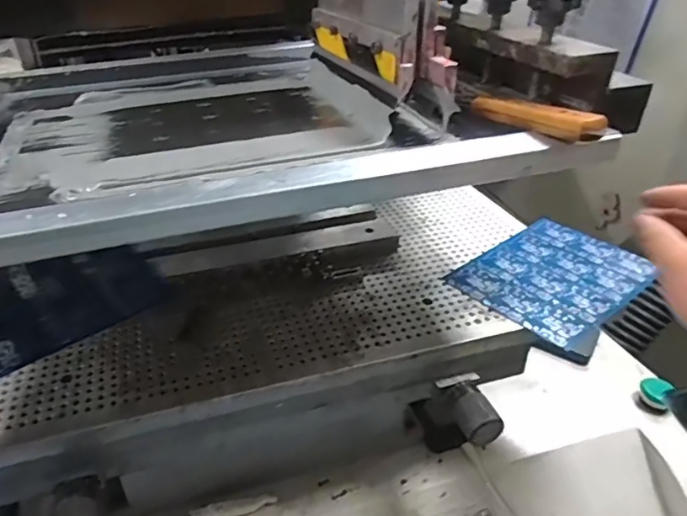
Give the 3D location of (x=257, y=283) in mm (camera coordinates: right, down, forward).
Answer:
(-92, 26, 532)

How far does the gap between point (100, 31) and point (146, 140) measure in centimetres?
29.2

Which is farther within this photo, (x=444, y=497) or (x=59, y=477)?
(x=444, y=497)

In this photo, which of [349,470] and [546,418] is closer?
[349,470]

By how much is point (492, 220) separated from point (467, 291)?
158 millimetres

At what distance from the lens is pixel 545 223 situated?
0.653 meters

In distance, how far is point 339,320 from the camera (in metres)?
0.503

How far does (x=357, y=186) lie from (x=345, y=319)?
200 mm

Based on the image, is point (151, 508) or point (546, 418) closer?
point (151, 508)

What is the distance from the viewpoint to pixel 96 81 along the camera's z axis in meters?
0.558

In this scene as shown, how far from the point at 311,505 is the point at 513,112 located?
42.8 cm

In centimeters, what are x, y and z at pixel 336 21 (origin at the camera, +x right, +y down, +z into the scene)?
(-0.9, -22.8, 49.0)

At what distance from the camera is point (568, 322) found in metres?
0.512

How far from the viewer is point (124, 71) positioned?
1.892 feet

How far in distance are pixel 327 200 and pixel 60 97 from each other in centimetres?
38.8

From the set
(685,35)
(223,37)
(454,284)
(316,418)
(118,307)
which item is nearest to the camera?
(118,307)

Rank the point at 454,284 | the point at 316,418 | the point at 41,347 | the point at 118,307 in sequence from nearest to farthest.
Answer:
the point at 41,347 < the point at 118,307 < the point at 316,418 < the point at 454,284

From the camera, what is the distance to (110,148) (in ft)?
1.363

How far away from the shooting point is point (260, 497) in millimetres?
550

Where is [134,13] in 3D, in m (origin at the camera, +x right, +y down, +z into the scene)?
(-0.267, -0.312, 0.614)

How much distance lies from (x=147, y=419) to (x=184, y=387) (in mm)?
38

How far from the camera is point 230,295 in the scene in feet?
1.696

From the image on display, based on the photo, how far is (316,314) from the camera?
0.509 m
